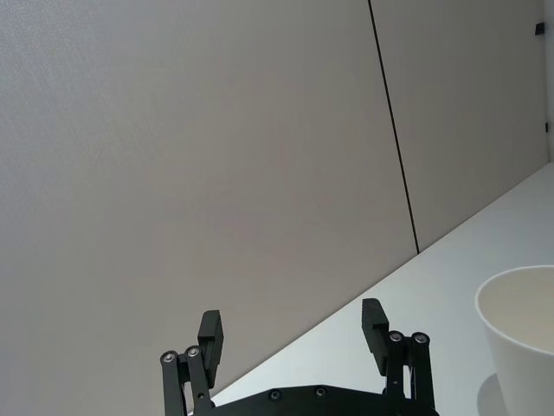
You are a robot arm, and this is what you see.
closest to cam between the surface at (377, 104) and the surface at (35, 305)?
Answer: The surface at (35, 305) is closer to the camera.
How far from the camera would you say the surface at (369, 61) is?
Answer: Looks like 43.3 centimetres.
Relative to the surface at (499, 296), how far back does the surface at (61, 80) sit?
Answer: It's 5.5 centimetres deeper.
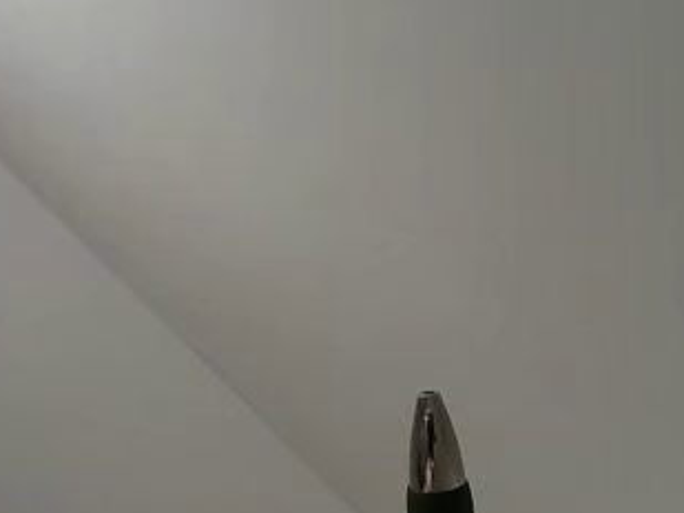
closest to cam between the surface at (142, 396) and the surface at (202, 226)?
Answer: The surface at (202, 226) is closer to the camera.
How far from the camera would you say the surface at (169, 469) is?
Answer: Looks like 86.8 centimetres.
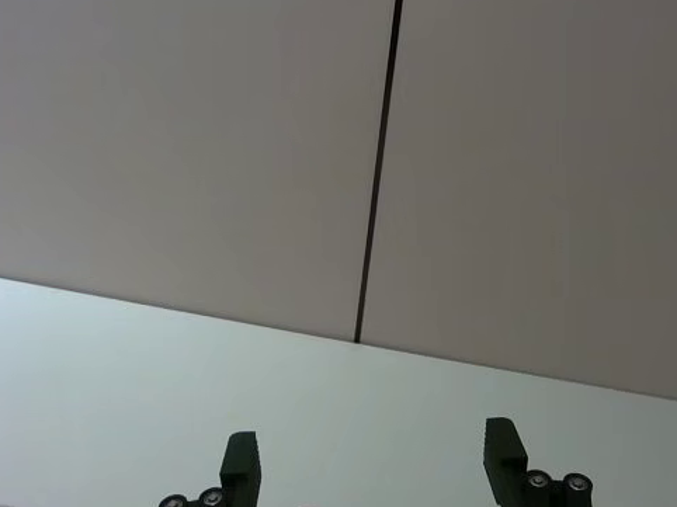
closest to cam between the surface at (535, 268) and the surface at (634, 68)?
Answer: The surface at (634, 68) is closer to the camera.
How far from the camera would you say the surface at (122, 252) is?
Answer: Looks like 43.8 centimetres.
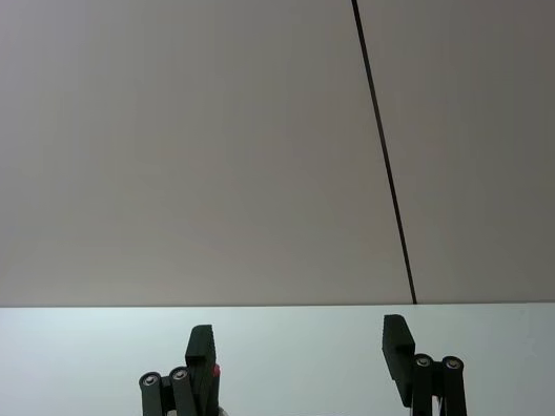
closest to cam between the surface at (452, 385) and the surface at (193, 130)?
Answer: The surface at (452, 385) is closer to the camera.
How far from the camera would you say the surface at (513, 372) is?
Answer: Looks like 38.2 centimetres.
